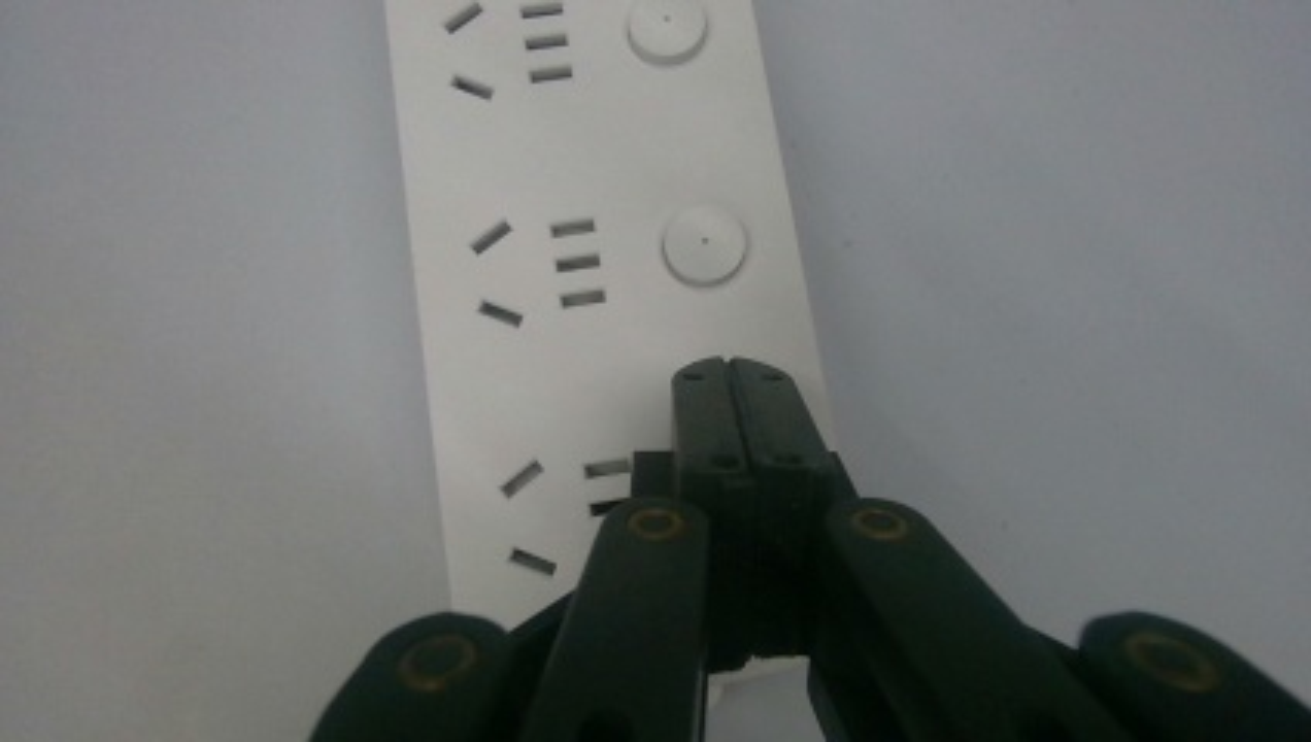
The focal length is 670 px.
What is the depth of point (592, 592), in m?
0.06
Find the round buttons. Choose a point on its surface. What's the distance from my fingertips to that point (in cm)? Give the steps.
Where the fingertips would meet: at (707, 409), depth ≈ 11.2 cm
Round buttons: at (703, 242), depth ≈ 11.4 cm
Ahead = object depth - fingertip depth = 11.4 - 11.2 = 0.2 cm
Right of the fingertips ≈ -0.1 cm
Down from the fingertips ≈ -2.8 cm
Distance = √(ahead² + right² + down²) = √(0.2² + (-0.1)² + (-2.8)²) = 2.8 cm
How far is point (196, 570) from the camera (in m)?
0.14
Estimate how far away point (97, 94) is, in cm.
14.9
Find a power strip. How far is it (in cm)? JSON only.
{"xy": [589, 171], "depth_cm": 11.6}
